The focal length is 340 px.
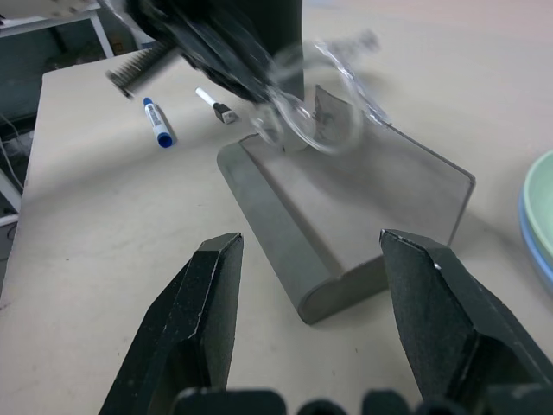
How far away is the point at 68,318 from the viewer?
7.22 inches

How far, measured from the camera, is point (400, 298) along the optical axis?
0.288ft

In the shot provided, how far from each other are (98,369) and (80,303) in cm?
4.5

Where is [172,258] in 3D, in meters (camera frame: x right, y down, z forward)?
(-0.060, 0.031, 0.206)

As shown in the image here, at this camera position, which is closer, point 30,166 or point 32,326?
point 32,326

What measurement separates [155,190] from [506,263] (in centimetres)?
23.2

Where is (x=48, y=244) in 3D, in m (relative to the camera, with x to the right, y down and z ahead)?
(-0.154, 0.025, 0.233)

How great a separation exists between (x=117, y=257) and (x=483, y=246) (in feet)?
0.695

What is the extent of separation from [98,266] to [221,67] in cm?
14.1

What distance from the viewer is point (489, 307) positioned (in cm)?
6.4

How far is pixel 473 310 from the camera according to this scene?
0.207 feet

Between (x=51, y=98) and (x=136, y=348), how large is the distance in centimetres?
53.6

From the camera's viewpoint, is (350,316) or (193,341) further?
(350,316)

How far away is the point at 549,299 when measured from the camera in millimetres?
156

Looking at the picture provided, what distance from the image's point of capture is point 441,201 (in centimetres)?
16.5

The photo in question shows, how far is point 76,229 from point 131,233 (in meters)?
0.046

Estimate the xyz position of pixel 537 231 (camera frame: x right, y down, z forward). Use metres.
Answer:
(0.125, 0.011, 0.159)

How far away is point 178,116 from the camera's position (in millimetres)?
361

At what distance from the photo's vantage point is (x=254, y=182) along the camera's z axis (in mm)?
201

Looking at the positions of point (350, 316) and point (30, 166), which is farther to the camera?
point (30, 166)

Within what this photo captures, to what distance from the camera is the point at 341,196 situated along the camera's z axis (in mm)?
203

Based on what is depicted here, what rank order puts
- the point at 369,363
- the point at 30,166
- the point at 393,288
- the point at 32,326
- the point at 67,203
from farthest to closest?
the point at 30,166 > the point at 67,203 > the point at 32,326 > the point at 369,363 > the point at 393,288

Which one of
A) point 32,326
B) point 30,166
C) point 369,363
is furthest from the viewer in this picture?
point 30,166
